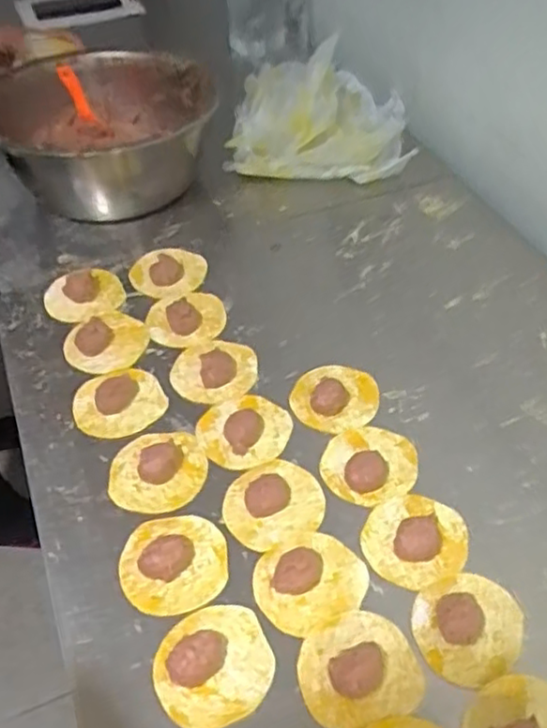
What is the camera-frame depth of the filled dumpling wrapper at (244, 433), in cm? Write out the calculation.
Edge pixels: (195, 431), (292, 431)
Actual size across the line of sight ≈ 8.9 cm
Size in pixels = 292 − 195 = 97 px
Focal length ≈ 670 px
Distance from the camera = focal length × actual size ÷ size in pixels = 670 × 8.9 ÷ 97 = 61.5 cm
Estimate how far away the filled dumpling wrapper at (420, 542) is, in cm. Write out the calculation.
Edge pixels: (359, 541), (469, 541)
Actual size across the line of sight ≈ 8.9 cm
Size in pixels = 469 − 359 = 110 px
Distance from the camera = focal length × actual size ÷ size in pixels = 670 × 8.9 ÷ 110 = 54.2 cm
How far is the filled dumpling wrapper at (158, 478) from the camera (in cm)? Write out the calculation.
Edge pixels: (109, 473), (208, 473)
Actual size across the line of sight ≈ 8.6 cm
Size in pixels = 208 − 109 = 99 px
Distance from the camera = focal length × actual size ÷ size in pixels = 670 × 8.6 ÷ 99 = 58.2 cm
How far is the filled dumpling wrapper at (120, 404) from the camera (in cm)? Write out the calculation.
Edge pixels: (72, 404), (168, 404)
Actual size across the line of sight ≈ 9.1 cm
Size in pixels = 168 − 72 = 96 px
Distance from the camera = focal length × actual size ÷ size in pixels = 670 × 9.1 ÷ 96 = 63.5 cm
